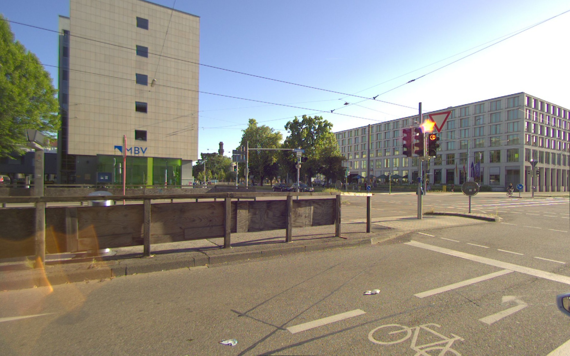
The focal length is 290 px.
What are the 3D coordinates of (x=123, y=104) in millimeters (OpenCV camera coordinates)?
(-19460, -8707, 34857)

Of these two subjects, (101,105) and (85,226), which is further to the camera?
(101,105)

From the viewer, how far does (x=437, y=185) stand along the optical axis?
68.2 meters

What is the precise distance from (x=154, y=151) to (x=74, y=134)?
826 centimetres

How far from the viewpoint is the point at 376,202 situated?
1944 centimetres

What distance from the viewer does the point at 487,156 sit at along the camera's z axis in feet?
249

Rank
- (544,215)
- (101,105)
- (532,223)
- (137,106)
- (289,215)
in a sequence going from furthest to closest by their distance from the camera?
(137,106) > (101,105) > (544,215) > (532,223) > (289,215)

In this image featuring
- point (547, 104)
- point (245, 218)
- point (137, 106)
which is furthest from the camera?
point (547, 104)

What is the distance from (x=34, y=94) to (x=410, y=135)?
106ft

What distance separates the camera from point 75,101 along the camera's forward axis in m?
32.4

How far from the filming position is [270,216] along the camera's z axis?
636 centimetres

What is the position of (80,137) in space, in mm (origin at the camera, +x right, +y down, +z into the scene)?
(-23108, -4549, 32683)

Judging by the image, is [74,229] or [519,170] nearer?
[74,229]

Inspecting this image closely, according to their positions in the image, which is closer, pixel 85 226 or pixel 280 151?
pixel 85 226

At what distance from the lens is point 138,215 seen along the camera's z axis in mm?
5017

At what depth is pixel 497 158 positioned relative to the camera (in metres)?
73.8

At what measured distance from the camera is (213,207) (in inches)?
223

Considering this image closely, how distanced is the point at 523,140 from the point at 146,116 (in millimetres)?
82472

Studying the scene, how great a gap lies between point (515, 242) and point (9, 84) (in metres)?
31.4

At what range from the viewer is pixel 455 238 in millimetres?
7612

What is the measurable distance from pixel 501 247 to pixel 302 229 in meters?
4.73

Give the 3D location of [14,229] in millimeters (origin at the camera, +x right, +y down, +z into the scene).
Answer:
(-3930, 677, 4204)

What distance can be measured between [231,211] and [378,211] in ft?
32.0
